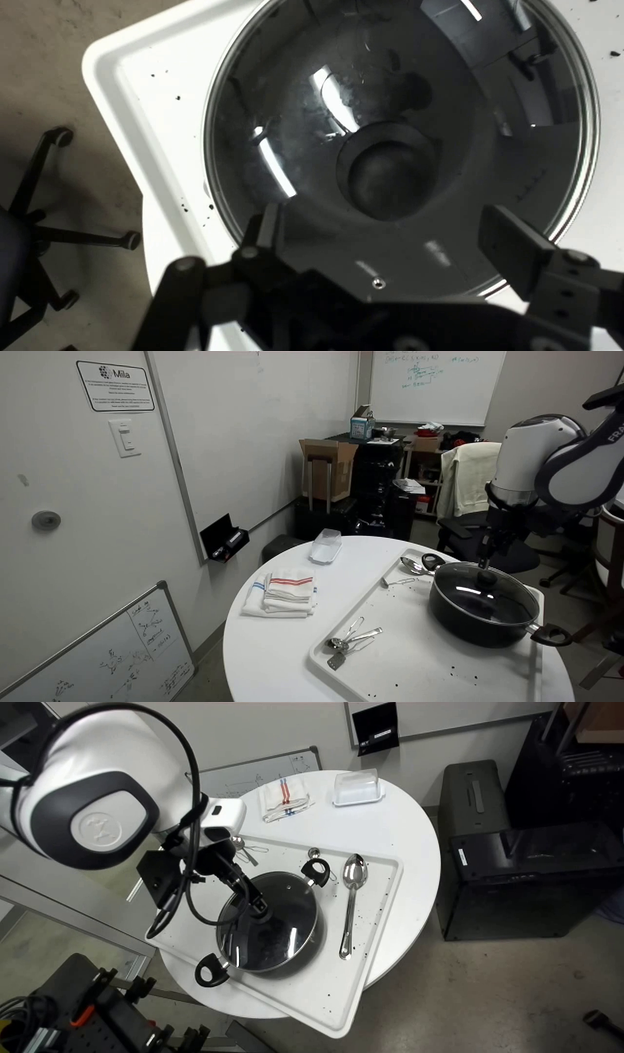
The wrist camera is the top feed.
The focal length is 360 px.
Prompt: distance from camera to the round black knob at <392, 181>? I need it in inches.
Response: It's roughly 7.0 in from the lens.

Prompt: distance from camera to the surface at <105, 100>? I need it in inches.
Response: It's roughly 14.0 in from the lens.

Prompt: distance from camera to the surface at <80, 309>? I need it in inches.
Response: It's roughly 61.8 in from the lens.

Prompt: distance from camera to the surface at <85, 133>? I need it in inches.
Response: It's roughly 50.7 in from the lens.

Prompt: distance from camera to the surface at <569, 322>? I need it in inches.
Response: It's roughly 3.2 in from the lens.

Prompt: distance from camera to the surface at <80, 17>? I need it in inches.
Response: It's roughly 45.0 in from the lens.

